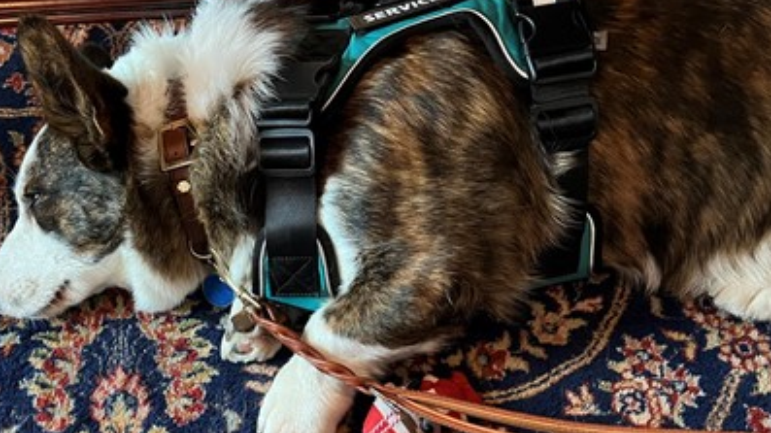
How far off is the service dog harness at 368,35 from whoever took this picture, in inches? approx. 34.4 in
